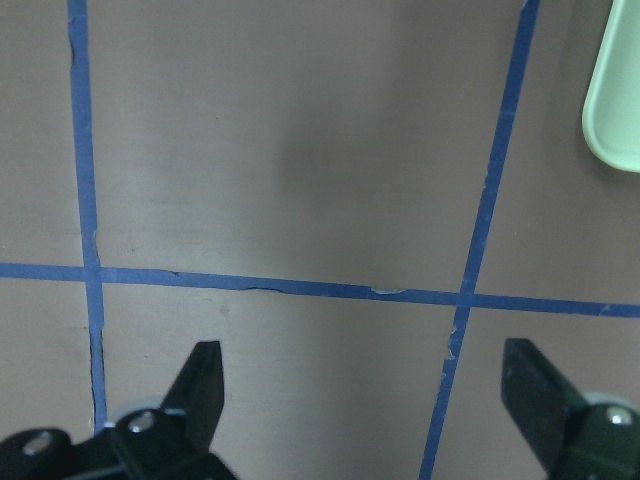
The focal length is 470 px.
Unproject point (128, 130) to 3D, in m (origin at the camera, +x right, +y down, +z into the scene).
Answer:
(-0.111, -0.060, 0.259)

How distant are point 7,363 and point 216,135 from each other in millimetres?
205

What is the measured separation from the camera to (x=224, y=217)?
0.913ft

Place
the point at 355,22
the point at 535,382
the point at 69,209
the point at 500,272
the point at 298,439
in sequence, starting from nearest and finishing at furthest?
1. the point at 535,382
2. the point at 355,22
3. the point at 69,209
4. the point at 500,272
5. the point at 298,439

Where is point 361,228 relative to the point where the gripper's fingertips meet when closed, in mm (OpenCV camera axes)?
(9, -45, 126)

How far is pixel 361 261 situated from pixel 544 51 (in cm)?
15.7

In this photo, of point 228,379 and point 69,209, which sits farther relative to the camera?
point 228,379

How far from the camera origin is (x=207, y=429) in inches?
4.98

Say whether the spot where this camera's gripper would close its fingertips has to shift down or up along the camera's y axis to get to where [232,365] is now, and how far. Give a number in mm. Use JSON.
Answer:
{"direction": "down", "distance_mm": 46}

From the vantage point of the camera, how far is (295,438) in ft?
1.091

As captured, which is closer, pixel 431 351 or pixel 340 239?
pixel 340 239

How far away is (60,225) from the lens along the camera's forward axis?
0.900 feet

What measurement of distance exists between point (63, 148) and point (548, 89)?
275 millimetres

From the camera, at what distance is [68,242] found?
278mm

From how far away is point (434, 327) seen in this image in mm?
310

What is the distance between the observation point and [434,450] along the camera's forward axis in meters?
0.344

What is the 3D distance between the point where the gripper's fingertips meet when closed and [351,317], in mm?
145

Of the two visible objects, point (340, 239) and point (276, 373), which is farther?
point (276, 373)

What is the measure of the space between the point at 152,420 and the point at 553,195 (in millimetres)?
263

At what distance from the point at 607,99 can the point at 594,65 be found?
0.067 ft

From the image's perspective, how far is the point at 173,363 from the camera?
308 mm

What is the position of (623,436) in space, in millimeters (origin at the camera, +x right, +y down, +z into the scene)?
(58, 39, 92)

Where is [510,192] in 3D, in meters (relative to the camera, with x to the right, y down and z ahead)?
(0.110, -0.028, 0.283)

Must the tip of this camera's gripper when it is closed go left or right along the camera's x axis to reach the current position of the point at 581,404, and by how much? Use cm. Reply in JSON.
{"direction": "right", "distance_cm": 4.7}

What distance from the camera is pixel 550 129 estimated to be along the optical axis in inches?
10.70

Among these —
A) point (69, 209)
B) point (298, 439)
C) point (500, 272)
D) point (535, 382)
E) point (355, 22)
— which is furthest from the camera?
point (298, 439)

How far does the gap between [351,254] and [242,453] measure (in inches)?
6.64
